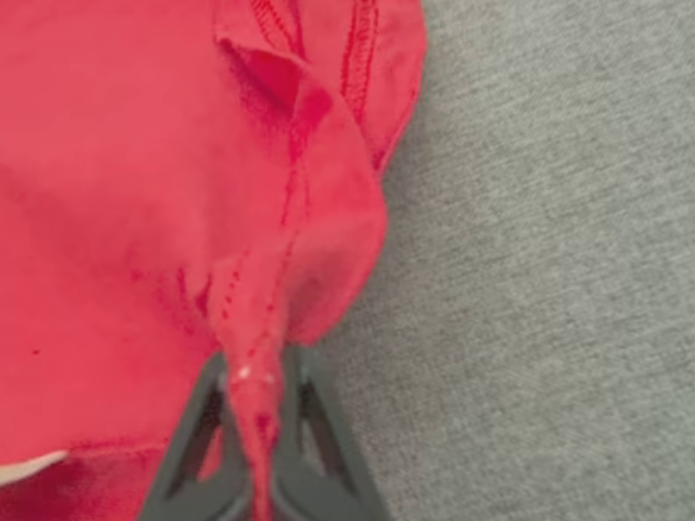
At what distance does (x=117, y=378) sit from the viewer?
0.164 metres

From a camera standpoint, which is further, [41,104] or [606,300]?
[41,104]

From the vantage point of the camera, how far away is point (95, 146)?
0.197 metres

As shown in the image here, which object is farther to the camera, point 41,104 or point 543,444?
point 41,104

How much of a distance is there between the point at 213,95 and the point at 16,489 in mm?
102

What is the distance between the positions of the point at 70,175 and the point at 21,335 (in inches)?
1.57

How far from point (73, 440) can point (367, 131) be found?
8.9 cm

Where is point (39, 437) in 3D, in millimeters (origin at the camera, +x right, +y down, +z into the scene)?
(-62, 36, 160)

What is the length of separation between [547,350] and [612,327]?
1.2 centimetres

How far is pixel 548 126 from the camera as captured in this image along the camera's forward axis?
0.599ft

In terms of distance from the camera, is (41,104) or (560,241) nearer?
(560,241)

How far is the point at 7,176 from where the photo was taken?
19.7 cm

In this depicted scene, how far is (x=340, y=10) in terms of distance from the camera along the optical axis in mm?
199

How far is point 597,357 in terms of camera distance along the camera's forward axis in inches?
5.99

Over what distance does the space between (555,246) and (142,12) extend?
13.4 centimetres

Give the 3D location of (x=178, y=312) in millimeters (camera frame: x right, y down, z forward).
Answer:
(-35, 11, 168)

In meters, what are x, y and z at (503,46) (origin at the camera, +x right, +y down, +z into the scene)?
(0.034, -0.049, 0.199)

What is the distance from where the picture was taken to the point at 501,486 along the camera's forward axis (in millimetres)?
144

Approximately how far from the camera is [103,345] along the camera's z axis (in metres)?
0.170

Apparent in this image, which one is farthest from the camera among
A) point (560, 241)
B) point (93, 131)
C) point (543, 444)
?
point (93, 131)

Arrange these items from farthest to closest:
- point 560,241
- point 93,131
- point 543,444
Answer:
1. point 93,131
2. point 560,241
3. point 543,444

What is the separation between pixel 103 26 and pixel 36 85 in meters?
0.027

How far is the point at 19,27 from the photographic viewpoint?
0.799 ft
